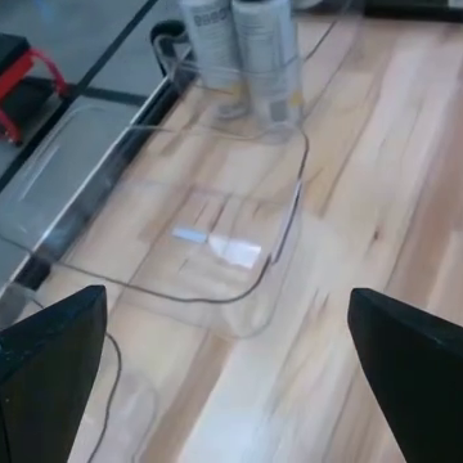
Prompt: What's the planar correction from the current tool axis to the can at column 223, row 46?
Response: 21 mm right / 92 mm up

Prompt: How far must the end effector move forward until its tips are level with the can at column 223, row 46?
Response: ~374 mm

